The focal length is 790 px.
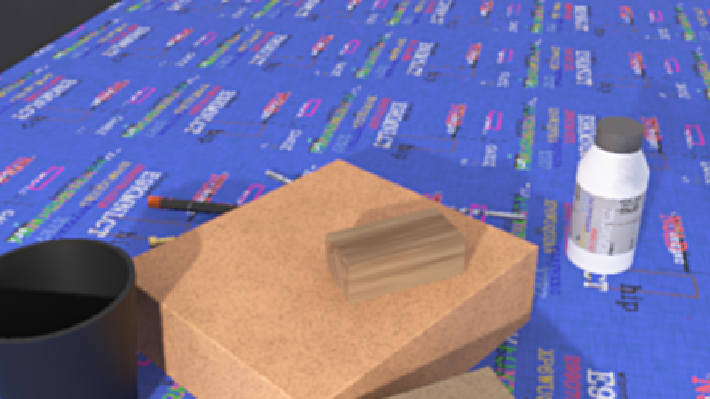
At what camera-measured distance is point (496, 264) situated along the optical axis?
45.0 cm

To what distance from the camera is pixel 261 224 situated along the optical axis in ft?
1.620

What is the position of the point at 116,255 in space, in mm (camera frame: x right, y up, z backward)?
(-125, -29, -417)

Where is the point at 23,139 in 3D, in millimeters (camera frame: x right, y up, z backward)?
(-308, 56, -743)

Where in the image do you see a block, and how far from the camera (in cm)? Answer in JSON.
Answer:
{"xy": [395, 255], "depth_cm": 41.6}

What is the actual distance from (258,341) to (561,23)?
741 mm

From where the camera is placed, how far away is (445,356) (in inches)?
16.85

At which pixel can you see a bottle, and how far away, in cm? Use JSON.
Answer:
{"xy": [609, 198], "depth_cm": 50.6}

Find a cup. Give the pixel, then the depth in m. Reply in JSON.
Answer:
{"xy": [68, 369], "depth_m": 0.372}

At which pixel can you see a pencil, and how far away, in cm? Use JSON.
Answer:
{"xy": [190, 205], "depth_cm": 61.5}

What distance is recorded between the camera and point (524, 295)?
474mm

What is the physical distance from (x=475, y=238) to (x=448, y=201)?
152mm

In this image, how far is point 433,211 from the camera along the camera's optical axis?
0.452 metres

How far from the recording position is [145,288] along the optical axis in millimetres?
439

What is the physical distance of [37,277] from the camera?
429mm

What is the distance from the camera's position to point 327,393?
364 millimetres
